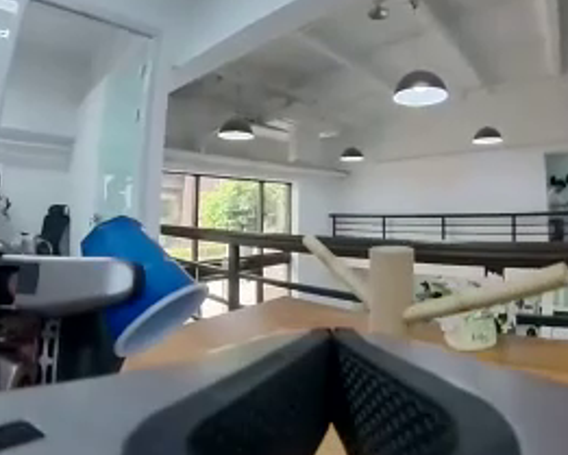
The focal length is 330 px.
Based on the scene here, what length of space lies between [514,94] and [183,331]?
680.0cm

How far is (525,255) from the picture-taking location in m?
0.82

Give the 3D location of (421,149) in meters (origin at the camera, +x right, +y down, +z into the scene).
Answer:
(2.902, -1.631, 6.421)

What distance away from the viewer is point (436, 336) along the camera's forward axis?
0.81 metres

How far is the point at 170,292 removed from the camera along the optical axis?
0.659ft

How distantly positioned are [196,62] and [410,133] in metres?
5.56

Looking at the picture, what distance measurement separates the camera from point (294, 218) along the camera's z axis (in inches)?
304.44

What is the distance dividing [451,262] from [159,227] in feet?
6.34

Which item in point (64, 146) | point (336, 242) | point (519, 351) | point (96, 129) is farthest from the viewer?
point (64, 146)

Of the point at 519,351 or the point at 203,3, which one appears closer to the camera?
the point at 519,351

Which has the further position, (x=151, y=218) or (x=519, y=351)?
(x=151, y=218)

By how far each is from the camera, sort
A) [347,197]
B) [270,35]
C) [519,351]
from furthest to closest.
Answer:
[347,197]
[270,35]
[519,351]

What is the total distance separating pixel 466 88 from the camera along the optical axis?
5230 millimetres

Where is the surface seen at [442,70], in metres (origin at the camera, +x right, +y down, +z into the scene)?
(2.667, -2.635, 4.723)

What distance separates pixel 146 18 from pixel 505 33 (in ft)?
15.35

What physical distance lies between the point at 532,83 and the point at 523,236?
3.02m

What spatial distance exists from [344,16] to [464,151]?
392.6 cm

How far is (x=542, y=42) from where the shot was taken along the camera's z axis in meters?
3.54

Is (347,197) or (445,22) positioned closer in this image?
(445,22)

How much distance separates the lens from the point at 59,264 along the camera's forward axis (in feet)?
0.60

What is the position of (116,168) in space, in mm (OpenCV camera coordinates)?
(-1296, -416, 2422)

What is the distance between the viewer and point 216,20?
1.93 metres

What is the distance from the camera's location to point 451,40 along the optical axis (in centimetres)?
360.9
